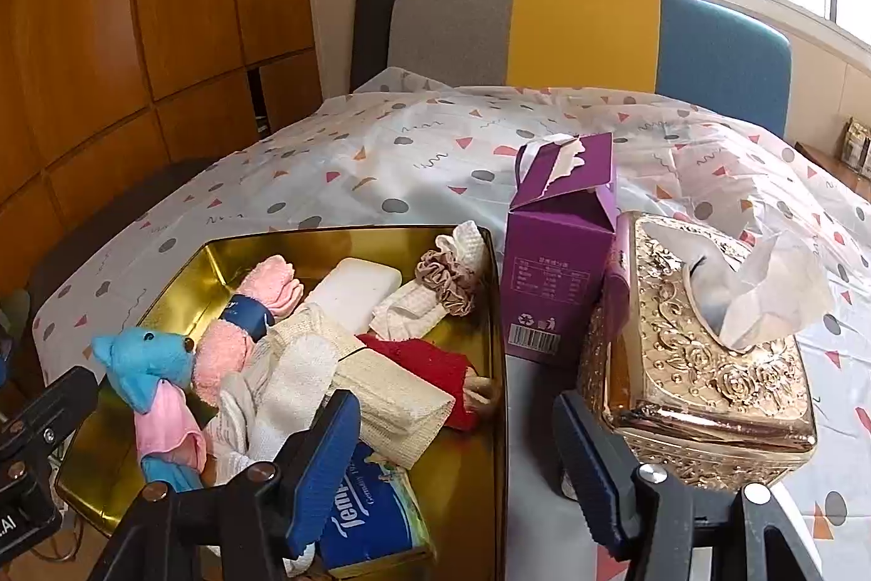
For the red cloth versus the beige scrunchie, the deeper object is the beige scrunchie.
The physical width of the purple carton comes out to 59 mm.
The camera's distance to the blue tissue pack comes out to 160 mm.
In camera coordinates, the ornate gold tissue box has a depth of 140 mm.
